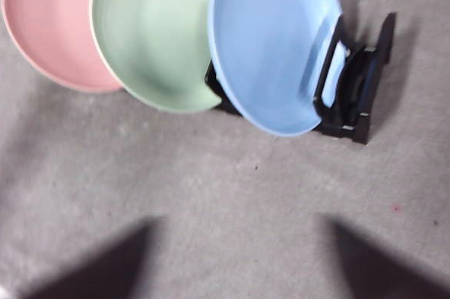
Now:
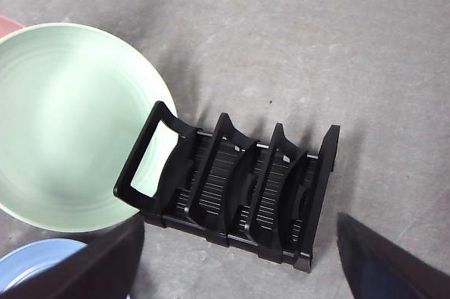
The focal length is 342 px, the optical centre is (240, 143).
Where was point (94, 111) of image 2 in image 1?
[182, 19]
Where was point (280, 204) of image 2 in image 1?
[340, 86]
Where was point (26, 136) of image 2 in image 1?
[134, 37]
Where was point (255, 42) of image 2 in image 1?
out of view
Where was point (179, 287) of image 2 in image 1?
[257, 159]
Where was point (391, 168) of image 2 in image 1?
[442, 56]
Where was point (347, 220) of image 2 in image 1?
on the gripper
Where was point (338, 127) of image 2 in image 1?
[394, 16]
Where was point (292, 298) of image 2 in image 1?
[350, 163]
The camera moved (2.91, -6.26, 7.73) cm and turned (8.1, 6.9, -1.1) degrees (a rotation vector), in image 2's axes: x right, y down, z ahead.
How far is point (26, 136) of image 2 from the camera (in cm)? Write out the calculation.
Match in image 1: (134, 37)
Lens distortion: small
With the camera's turn undone = (134, 37) rotated by (-8.1, -6.9, 1.1) degrees = (93, 82)
Disparity in x = 93 - 26 = 67 px
Pixels from centre = 93 - 240 = -147 px
Depth = (focal length * move right - pixels from centre * move ahead) / disparity = (342 * 2.91 - (-147) * 7.73) / 67 = (995.22 - (-1136.31)) / 67 = 2131.53 / 67 = 31.8 cm
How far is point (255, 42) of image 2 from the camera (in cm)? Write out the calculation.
Match in image 1: out of view, so can't triangulate
Depth ≈ 46.1 cm
